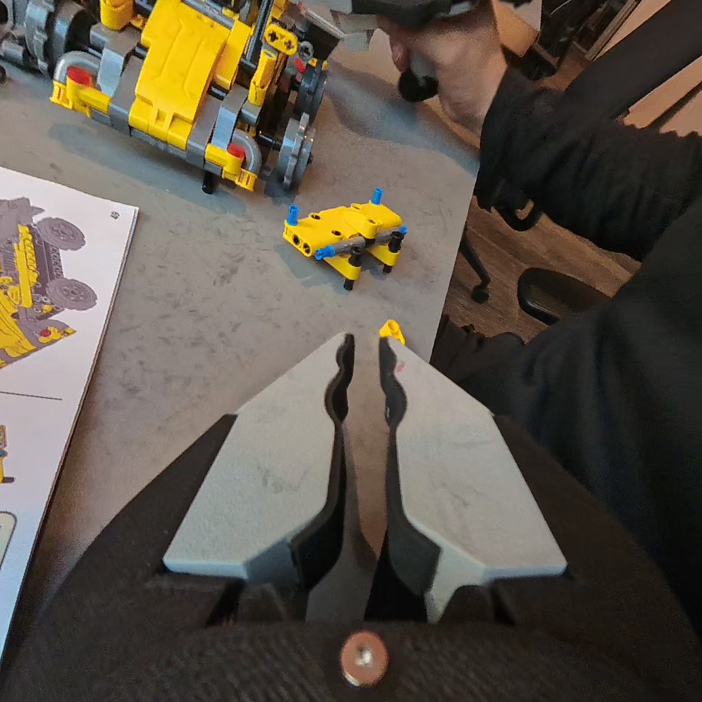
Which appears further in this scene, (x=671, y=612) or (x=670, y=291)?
(x=670, y=291)

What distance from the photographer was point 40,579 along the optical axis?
0.11 m

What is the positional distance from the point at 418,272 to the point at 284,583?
222 mm

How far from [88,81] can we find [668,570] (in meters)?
0.32

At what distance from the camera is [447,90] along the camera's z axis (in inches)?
14.62

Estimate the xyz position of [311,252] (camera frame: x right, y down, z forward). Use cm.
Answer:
(-1.9, -4.8, 20.4)

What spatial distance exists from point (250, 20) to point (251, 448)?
0.27 m

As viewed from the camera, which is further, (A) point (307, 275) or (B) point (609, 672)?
(A) point (307, 275)

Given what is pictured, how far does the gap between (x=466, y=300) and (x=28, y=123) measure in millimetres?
1445

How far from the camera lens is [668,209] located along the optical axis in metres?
0.36

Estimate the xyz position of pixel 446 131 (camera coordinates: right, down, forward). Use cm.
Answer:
(10.0, -22.5, 42.9)

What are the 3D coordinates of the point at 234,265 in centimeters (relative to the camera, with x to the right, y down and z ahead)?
(-5.5, -4.0, 19.8)

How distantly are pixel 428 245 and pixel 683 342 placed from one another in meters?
0.16

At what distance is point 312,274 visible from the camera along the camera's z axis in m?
0.22

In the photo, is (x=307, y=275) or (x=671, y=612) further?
(x=307, y=275)

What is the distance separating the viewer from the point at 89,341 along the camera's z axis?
146 millimetres

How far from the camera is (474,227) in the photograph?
1.86 metres

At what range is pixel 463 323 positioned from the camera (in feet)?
4.70

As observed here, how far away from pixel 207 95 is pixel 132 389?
0.14 m

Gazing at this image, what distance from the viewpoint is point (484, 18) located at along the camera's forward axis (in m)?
0.34

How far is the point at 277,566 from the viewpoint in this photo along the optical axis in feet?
0.21
